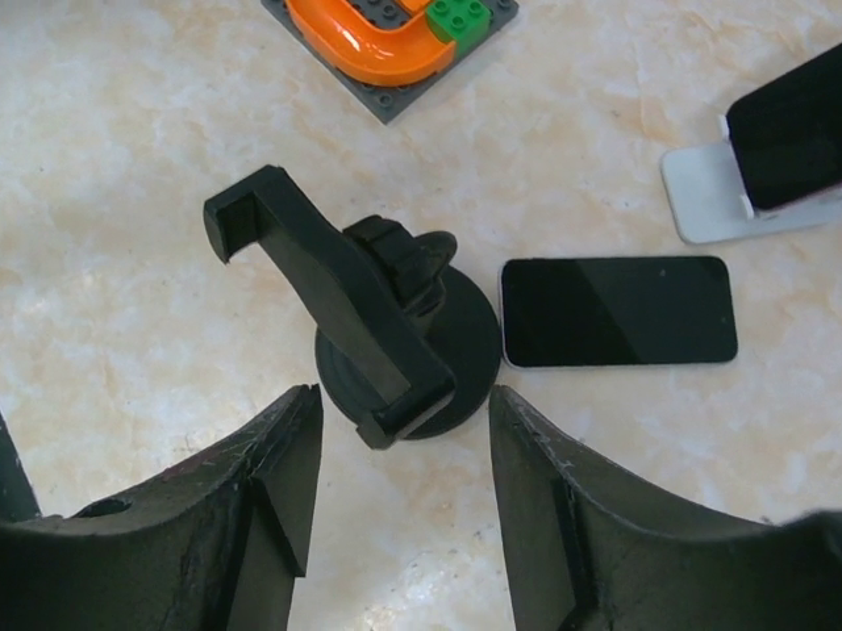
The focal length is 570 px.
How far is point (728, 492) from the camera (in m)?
0.345
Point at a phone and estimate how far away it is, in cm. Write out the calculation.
Position in the image: (596, 312)
Endpoints: (502, 314), (732, 309)
Apparent size = √((732 − 502)² + (314 − 309)²) = 230 px
Actual size ≈ 14.6 cm
Depth = focal length × actual size ÷ apparent size = 570 × 14.6 ÷ 230 = 36.2 cm
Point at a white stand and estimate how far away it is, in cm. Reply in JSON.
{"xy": [713, 210], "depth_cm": 37.1}
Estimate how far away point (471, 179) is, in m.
0.377
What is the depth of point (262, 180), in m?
0.148
